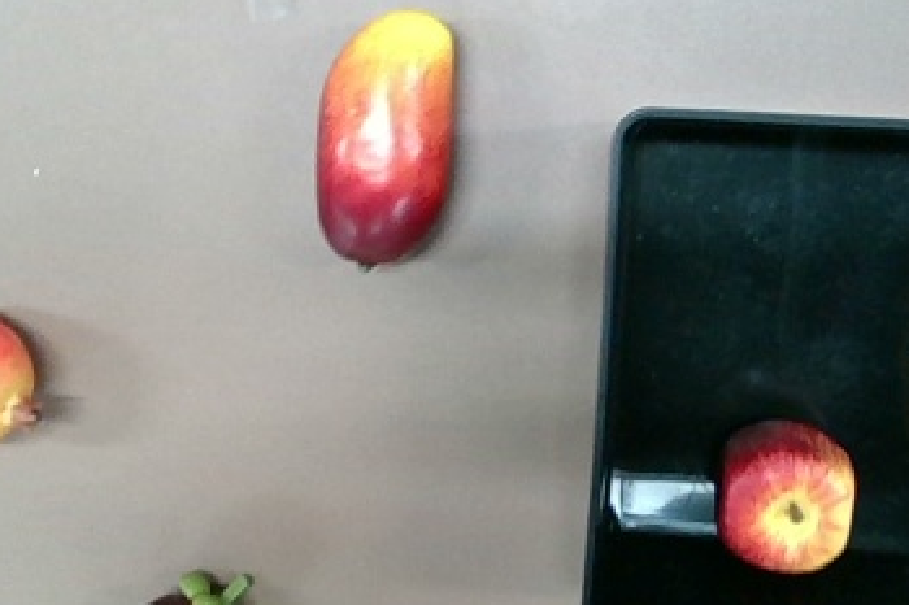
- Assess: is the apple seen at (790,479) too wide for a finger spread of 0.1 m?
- No
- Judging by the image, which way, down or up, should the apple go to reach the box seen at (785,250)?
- Up
